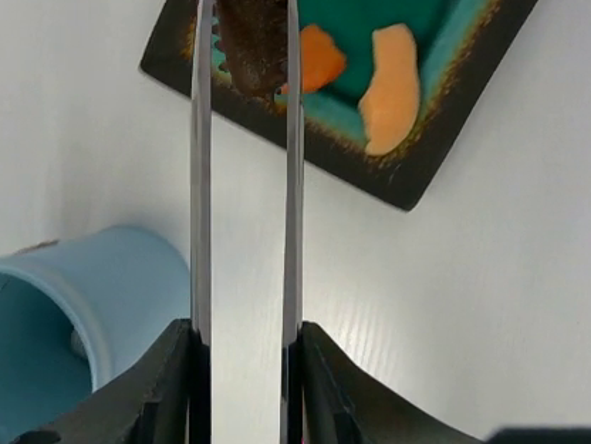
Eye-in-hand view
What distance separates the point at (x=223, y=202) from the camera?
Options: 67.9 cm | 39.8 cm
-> 39.8 cm
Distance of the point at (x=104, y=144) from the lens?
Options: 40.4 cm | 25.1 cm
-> 40.4 cm
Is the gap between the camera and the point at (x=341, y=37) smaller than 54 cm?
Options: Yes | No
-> Yes
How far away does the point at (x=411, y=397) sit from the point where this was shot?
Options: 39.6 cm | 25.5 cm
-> 39.6 cm
